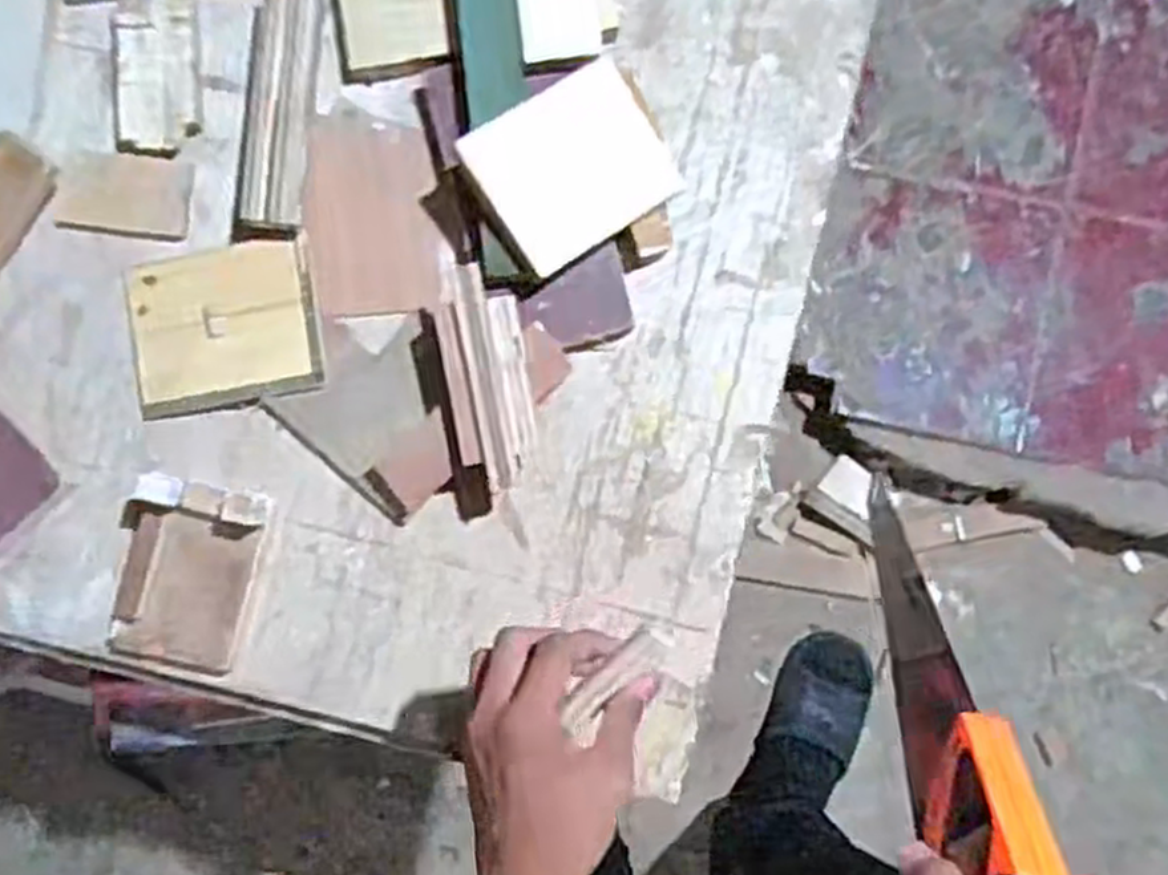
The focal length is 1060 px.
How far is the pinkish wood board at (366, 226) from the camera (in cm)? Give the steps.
Edges: (358, 111), (358, 317)
Physical span ≈ 13.6 cm
Apparent span = 317 − 111 = 206 px
Depth = focal length × physical span ÷ apparent span = 1060 × 13.6 ÷ 206 = 70.0 cm
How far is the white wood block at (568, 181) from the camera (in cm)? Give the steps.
Edges: (491, 216), (649, 117)
Physical span ≈ 11.5 cm
Apparent span = √((649 − 491)² + (216 − 117)²) = 186 px
Depth = focal length × physical span ÷ apparent span = 1060 × 11.5 ÷ 186 = 65.5 cm
